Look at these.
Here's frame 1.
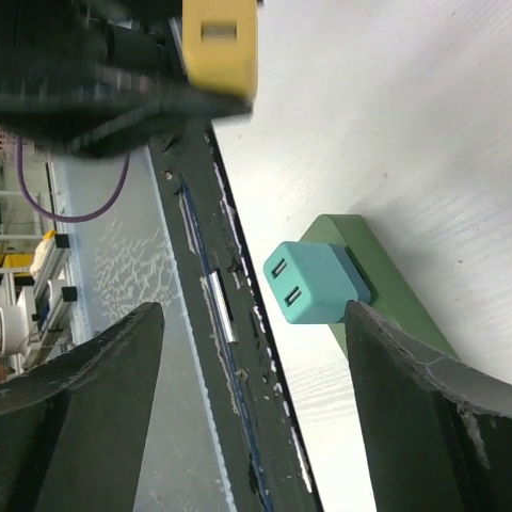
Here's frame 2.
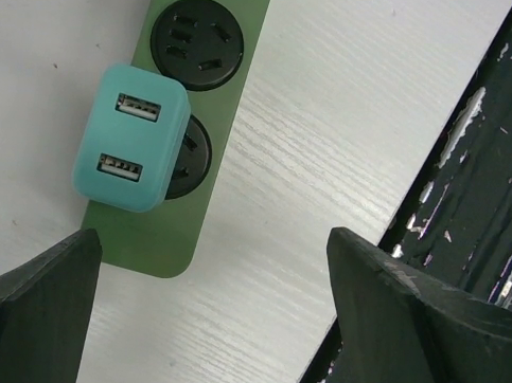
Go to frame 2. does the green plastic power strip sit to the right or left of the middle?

Left

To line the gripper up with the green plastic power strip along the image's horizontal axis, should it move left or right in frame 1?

Right

